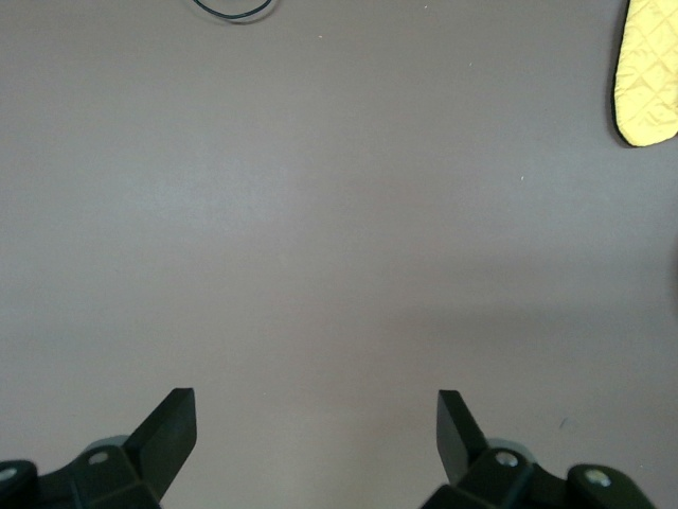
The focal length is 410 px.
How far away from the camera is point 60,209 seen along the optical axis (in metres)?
0.620

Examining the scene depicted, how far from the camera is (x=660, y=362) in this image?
2.029 ft

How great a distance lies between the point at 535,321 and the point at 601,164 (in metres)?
0.250

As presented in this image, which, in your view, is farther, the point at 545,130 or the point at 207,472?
the point at 207,472

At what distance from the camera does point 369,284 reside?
2.028 feet

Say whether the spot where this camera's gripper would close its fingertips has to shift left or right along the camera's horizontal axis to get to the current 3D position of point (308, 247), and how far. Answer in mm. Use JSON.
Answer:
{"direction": "left", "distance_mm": 40}

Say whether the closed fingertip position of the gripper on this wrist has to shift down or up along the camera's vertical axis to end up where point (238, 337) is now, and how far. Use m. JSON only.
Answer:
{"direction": "down", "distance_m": 0.058}

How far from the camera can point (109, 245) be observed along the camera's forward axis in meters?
0.623

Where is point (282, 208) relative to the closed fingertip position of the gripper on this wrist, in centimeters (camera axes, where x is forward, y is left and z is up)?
(44.8, 7.9, 13.8)

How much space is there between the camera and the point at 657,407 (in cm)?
62.4

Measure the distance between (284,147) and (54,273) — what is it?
0.405 metres

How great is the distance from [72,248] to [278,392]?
0.386 m

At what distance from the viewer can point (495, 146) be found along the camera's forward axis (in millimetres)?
598

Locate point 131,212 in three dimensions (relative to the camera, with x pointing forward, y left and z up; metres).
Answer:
(0.618, 0.319, 0.070)

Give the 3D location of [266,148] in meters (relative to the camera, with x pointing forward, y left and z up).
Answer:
(0.606, 0.112, 0.163)

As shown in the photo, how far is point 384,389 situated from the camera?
631mm

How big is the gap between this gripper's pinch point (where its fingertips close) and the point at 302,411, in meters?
0.507

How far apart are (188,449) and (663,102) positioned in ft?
2.379

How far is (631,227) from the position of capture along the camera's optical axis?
60.4 centimetres

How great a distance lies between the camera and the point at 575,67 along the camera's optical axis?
0.586 meters

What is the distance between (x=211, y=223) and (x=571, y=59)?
577 mm

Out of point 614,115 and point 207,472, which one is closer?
point 614,115

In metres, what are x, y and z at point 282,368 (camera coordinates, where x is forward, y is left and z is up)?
(0.632, 0.092, -0.168)

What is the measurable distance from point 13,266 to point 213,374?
352mm
